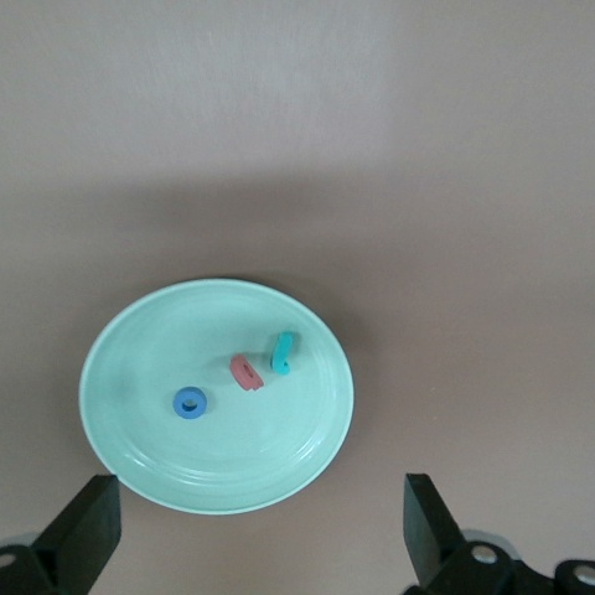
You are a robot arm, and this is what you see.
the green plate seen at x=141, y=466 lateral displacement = Left 110 millimetres.
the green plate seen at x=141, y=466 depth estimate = 377 millimetres.
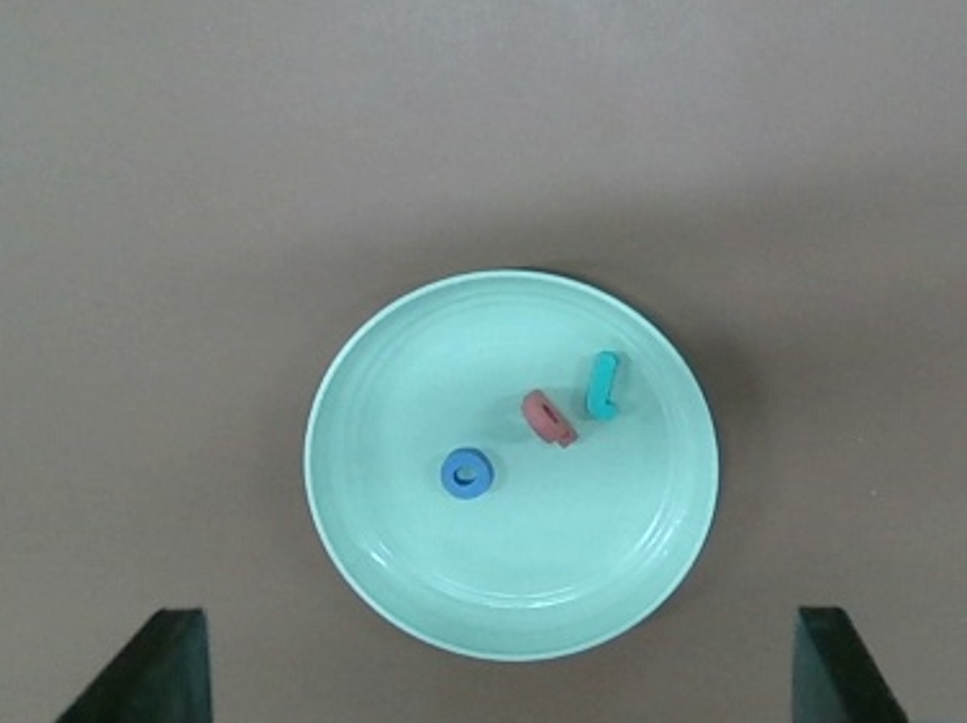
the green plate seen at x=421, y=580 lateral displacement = Left 64 millimetres.
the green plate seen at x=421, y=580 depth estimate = 501 millimetres.
